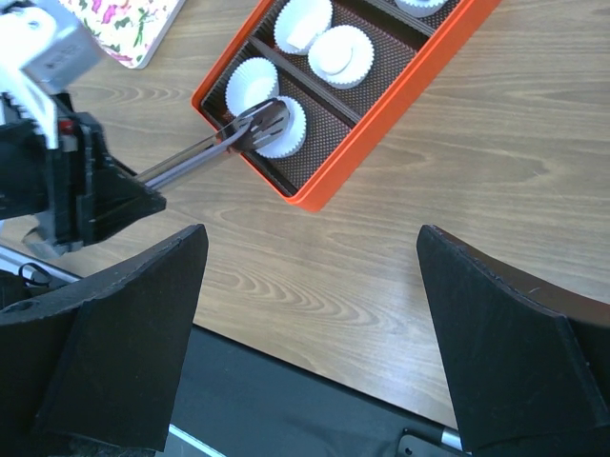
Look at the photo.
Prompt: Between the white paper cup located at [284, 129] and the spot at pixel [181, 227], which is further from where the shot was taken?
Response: the spot at pixel [181, 227]

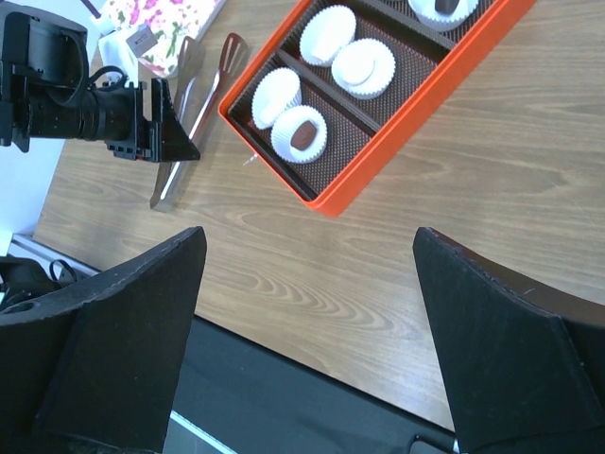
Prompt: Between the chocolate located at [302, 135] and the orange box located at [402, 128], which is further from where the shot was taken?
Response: the chocolate

